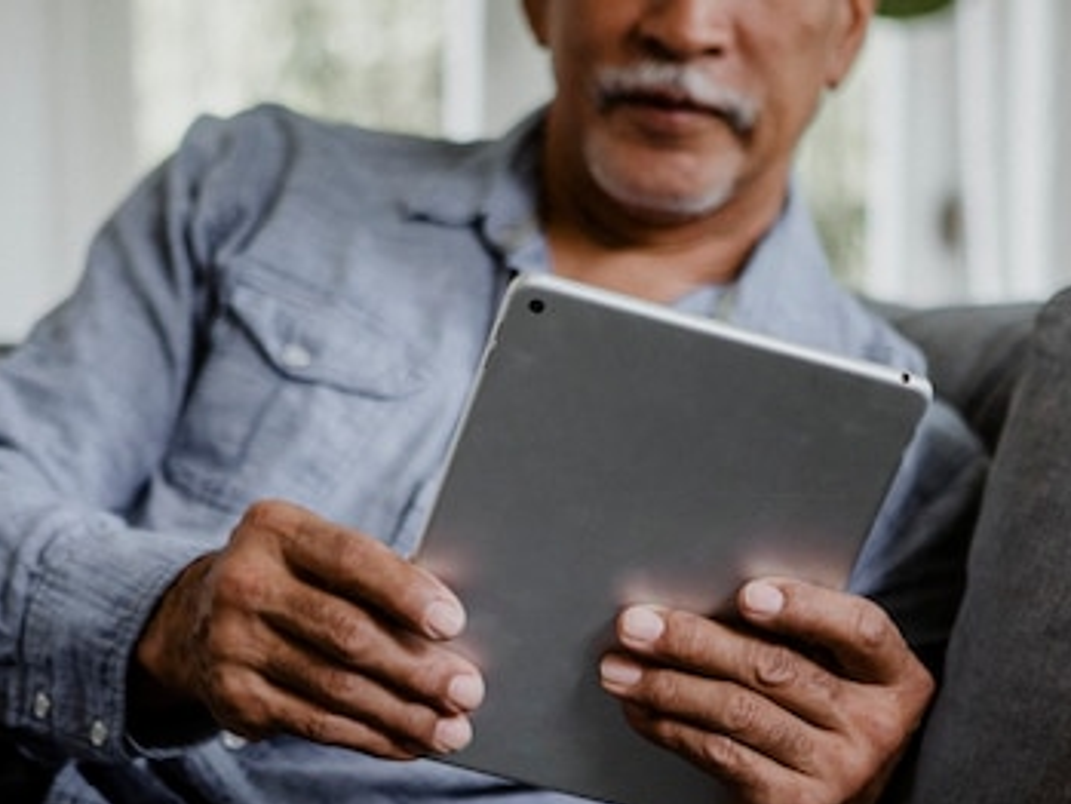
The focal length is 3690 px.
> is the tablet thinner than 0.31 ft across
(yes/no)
No.
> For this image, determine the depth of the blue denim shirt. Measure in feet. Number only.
5.8
